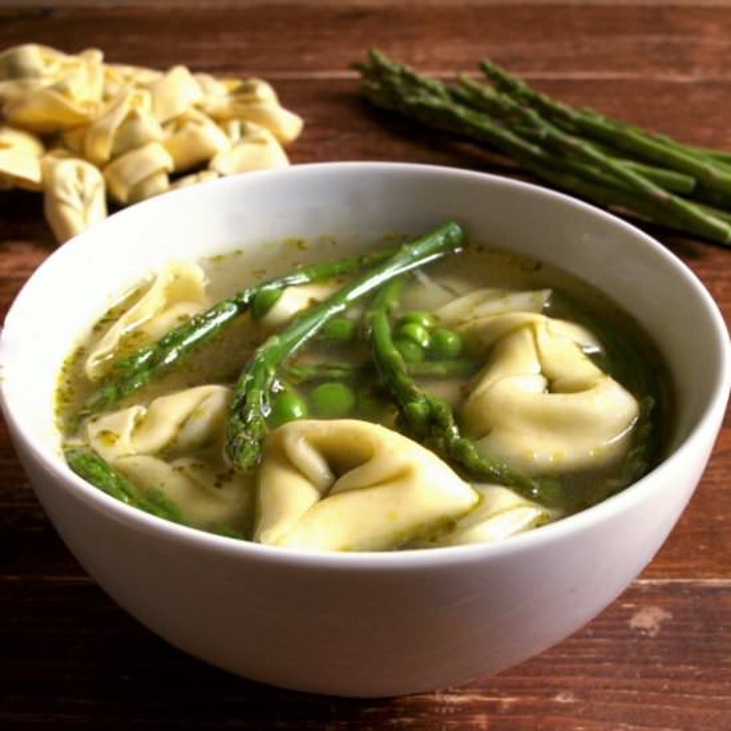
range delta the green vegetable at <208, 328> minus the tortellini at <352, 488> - 2.2 in
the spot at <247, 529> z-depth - 14.0 in
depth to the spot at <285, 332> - 15.9 in
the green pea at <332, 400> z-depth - 15.2 in
